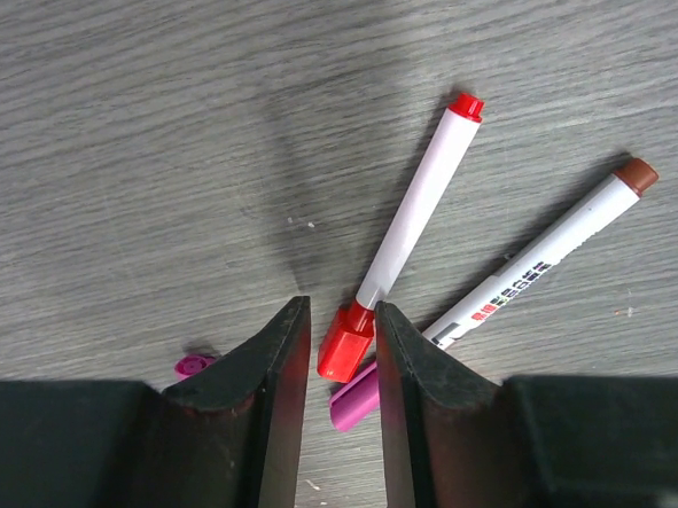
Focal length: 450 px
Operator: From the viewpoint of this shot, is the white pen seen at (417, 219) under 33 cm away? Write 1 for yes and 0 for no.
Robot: 1
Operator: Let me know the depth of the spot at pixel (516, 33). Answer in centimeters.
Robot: 11.2
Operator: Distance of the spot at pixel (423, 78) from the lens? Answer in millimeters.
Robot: 118
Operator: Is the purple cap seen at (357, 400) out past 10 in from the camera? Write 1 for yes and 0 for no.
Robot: 0
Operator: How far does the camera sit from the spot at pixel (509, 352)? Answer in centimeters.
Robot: 17.2
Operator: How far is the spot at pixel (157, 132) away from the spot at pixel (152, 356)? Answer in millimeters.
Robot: 89
